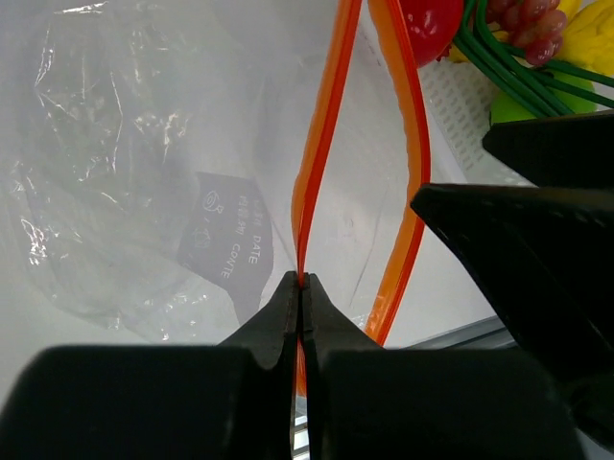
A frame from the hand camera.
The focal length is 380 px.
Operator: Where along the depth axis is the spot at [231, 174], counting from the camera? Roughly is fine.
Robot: 310 millimeters
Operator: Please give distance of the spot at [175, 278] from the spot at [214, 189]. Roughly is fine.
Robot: 82 millimeters
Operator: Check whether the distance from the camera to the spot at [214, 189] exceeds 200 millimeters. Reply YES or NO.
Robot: YES
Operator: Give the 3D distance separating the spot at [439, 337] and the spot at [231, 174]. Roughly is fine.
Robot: 300 millimeters
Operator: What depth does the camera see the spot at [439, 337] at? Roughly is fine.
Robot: 431 millimeters
